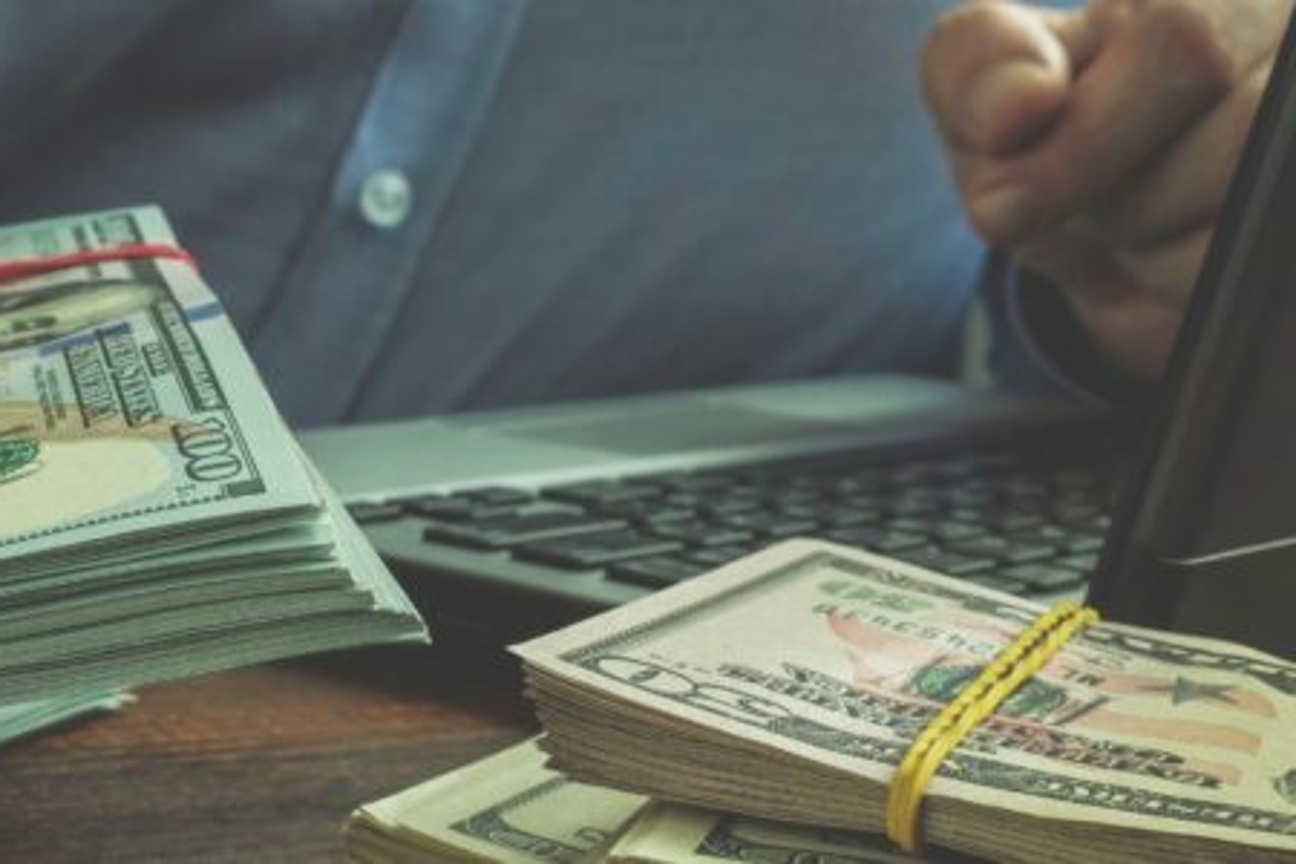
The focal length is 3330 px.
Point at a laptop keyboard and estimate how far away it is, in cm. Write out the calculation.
Position in the image: (810, 499)
Edge pixels: (355, 516), (1104, 511)
Size in the image = sqrt((1104 - 355)**2 + (516 - 511)**2) = 749 px
True size ~ 17.0 cm
Distance from the camera = focal length * true size / size in the image = 3330 * 17.0 / 749 = 75.6 cm
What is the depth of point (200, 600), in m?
0.551
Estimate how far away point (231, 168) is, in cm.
95.7
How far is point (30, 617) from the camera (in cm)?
55.2
